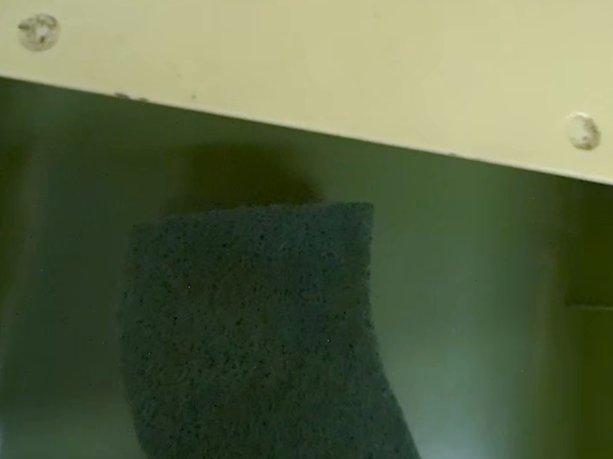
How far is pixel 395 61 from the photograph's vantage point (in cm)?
14.4

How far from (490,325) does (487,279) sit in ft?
0.048

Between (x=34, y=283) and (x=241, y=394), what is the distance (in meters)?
0.084

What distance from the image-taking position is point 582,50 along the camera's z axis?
15.0 centimetres

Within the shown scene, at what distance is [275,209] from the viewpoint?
6.41 inches

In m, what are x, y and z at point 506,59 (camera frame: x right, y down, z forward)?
(0.053, -0.042, 0.147)

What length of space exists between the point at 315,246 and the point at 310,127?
0.116 ft

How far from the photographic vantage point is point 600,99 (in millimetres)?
147

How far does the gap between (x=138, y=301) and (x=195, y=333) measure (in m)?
0.017

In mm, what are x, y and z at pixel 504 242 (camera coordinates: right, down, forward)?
(70, 4, 202)

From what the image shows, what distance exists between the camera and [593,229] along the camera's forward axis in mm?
185

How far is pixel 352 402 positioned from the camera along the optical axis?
154mm

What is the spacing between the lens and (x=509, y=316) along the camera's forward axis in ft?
0.658

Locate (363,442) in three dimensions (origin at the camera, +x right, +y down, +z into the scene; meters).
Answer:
(0.015, 0.050, 0.153)

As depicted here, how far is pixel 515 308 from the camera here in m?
0.200

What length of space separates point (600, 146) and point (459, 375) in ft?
0.291

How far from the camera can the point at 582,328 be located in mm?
187
